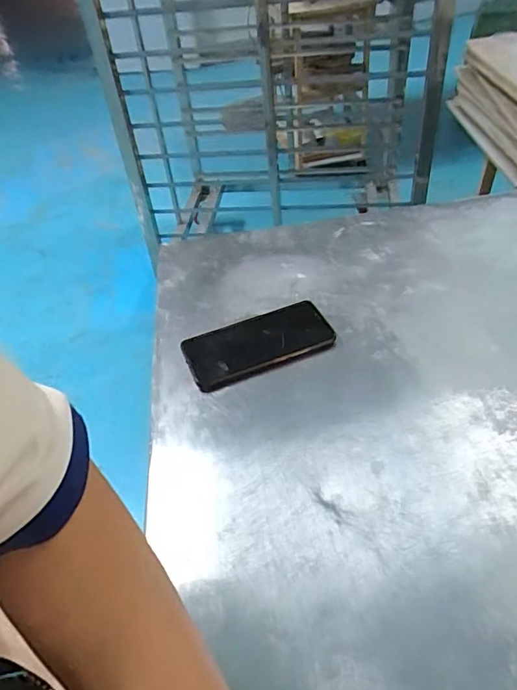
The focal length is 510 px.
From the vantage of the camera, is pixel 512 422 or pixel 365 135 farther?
pixel 365 135

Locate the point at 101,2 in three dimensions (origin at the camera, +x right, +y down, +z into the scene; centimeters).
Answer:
(-42.0, -91.6, 136.4)

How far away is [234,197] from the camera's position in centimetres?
220.6

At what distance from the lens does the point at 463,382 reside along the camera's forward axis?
50.3 cm

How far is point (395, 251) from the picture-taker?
66.1 cm

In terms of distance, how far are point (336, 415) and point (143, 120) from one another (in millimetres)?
1230

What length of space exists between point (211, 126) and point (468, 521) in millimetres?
1826

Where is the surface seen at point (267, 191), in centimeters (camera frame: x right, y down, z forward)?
(4.0, -64.2, 213.7)

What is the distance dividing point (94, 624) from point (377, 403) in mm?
324

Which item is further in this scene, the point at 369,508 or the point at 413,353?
the point at 413,353

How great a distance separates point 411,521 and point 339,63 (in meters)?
1.906

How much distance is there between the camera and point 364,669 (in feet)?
1.091

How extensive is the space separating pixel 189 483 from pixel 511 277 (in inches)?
17.39

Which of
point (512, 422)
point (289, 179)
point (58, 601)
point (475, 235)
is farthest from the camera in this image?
point (289, 179)

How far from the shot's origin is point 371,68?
193.4cm

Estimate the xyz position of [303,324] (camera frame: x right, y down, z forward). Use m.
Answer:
(0.051, -0.023, 0.570)

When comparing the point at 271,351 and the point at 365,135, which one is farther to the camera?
the point at 365,135

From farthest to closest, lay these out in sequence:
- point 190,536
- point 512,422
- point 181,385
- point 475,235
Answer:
point 475,235 > point 181,385 > point 512,422 > point 190,536

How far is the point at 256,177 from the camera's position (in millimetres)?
2098

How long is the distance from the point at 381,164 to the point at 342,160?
0.597 feet

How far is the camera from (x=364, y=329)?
0.565 m

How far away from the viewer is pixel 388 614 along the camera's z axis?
353 millimetres

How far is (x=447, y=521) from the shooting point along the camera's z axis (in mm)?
398
